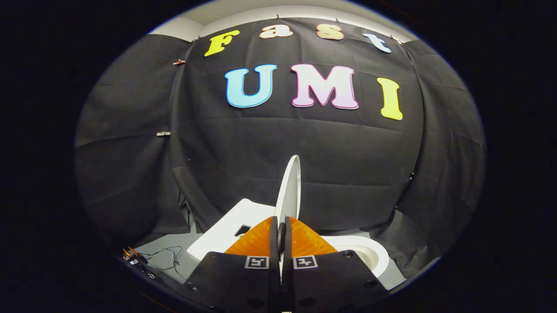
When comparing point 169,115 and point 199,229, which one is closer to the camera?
point 169,115

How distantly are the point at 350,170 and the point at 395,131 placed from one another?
0.381 metres

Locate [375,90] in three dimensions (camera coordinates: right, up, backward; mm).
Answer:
(516, 460, -570)

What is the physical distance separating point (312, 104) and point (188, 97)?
0.903 meters

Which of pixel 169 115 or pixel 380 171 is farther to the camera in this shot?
pixel 169 115

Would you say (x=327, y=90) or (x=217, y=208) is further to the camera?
(x=217, y=208)

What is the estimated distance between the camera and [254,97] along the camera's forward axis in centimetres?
72.0

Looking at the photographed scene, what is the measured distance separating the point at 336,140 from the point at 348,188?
1.052 feet

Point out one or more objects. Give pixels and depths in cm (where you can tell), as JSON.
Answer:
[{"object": "lid", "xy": [290, 187]}, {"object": "white toilet", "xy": [226, 231]}, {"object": "grey floor", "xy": [159, 244]}, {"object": "black cloth wall", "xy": [348, 165], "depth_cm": 71.3}, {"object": "bowl", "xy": [374, 256]}]

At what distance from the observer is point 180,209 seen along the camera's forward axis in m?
1.022

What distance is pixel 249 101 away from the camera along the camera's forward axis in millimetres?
730

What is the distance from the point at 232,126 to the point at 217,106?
200 millimetres

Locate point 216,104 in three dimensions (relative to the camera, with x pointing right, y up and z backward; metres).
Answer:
(-0.419, 0.423, -0.770)

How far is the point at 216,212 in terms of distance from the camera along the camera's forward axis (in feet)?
3.441

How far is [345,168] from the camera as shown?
0.721 m

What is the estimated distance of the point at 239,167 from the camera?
2.797 ft

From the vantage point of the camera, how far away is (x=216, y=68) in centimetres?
70.7

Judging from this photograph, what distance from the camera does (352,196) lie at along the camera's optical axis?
762mm
